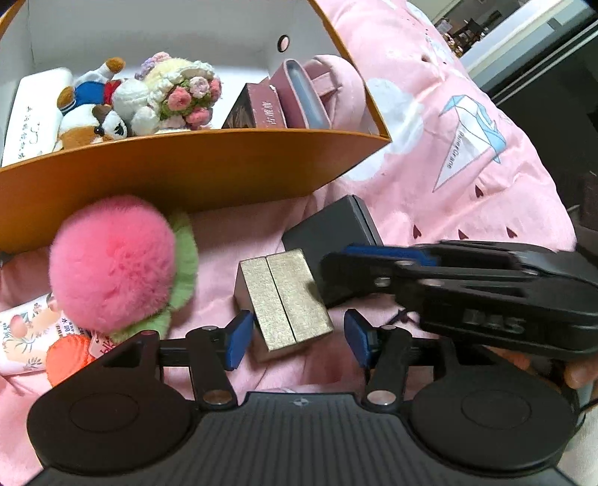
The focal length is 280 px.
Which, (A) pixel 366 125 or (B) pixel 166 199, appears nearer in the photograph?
(B) pixel 166 199

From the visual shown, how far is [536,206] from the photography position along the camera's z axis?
22.8cm

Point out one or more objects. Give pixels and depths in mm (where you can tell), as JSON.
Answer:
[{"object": "dark grey box", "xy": [329, 228], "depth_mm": 222}, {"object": "small gold box", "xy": [284, 299], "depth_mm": 148}, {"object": "orange container", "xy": [187, 168], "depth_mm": 140}, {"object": "peach-print tube", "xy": [22, 329]}]

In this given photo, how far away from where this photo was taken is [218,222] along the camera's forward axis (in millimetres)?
220

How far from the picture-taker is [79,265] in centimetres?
10.2

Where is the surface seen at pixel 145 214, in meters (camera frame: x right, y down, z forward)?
(-0.081, -0.018, 0.129)

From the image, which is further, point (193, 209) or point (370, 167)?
point (370, 167)

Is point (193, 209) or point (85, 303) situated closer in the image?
point (85, 303)

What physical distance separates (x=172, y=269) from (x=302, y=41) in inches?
10.47

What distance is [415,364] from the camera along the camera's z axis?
0.093m

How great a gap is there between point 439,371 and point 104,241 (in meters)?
0.150

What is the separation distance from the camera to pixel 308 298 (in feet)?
0.495

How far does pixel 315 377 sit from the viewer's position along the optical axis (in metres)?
0.201

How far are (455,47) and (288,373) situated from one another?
4614mm

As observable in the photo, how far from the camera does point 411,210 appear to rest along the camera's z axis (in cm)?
29.6

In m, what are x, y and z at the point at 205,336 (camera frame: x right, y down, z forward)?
(-0.036, 0.032, 0.096)

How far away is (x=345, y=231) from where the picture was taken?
8.43 inches

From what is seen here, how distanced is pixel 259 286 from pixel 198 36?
0.962ft
